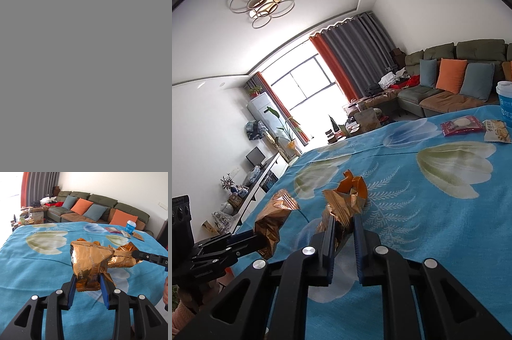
The blue flowered tablecloth at (26, 269) and pixel (50, 225): which of them is farther from the lens? Pixel (50, 225) is the farther one.
Depth-wise, the blue paper cup at (130, 227) or the crumpled gold foil wrapper at (89, 261): which comes first? The crumpled gold foil wrapper, I think.
Report the depth value at the sofa at (105, 200). 146.6 cm from the camera.
Report the point-to-point distance between the blue paper cup at (130, 227) and the sofa at (105, 200). Straight line: 147.4 cm.
Along the viewing direction, how far away is the red snack packet at (112, 230)? Approximately 41.2 cm.
What is the distance between the camera and pixel (105, 244)? Looks like 29.9 cm.
The red snack packet at (112, 230) to pixel (103, 269), how far? It comes to 35.2 cm.
Estimate the extra distance from the camera to pixel (61, 277) compared with pixel (103, 269). The gap is 5.5 cm.
